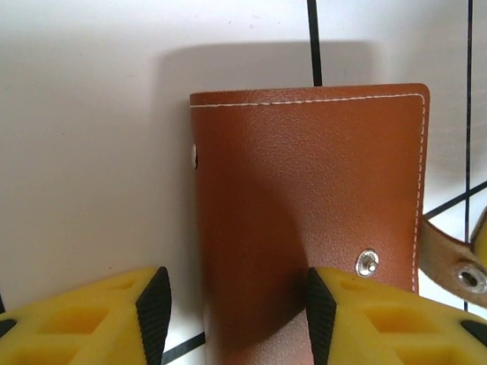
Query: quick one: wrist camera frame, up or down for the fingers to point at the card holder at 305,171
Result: Up.
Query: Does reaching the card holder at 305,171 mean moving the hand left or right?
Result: Right.
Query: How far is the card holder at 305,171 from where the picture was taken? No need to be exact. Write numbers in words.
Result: Four inches.
